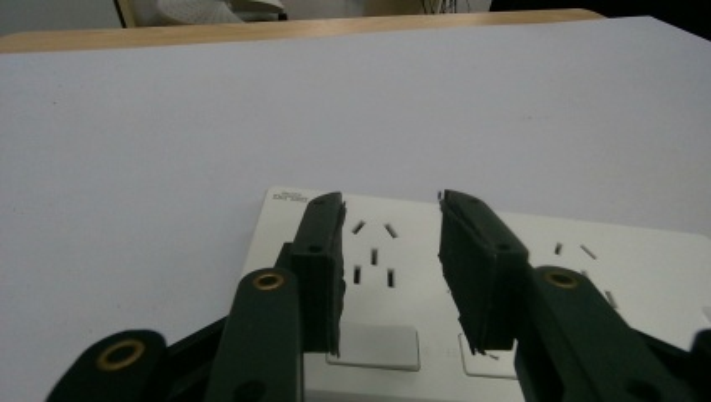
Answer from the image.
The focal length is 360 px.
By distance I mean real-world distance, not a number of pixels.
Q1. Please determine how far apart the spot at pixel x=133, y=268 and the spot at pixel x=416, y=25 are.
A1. Close to 39.8cm.

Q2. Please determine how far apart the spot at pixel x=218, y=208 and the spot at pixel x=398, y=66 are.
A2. Close to 21.6cm.

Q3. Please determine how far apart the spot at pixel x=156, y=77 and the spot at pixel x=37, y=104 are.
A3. Close to 7.1cm.

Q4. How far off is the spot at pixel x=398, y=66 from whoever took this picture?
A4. Maybe 32.2cm.

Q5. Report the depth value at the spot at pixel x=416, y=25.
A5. Depth: 42.7cm.

